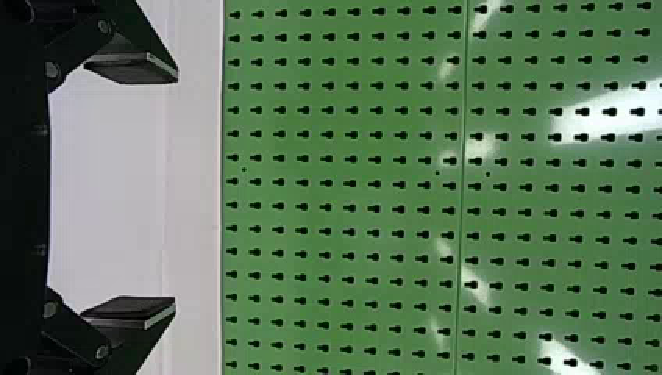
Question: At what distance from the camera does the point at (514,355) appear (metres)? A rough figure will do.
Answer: approx. 0.64 m

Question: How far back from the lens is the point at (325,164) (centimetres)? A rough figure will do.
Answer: approx. 69 cm

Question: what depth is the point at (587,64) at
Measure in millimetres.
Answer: approx. 582 mm

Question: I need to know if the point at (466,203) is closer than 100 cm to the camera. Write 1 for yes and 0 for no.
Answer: 1

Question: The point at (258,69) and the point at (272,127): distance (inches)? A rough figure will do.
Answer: approx. 5 in

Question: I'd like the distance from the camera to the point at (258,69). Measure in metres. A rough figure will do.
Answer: approx. 0.70 m

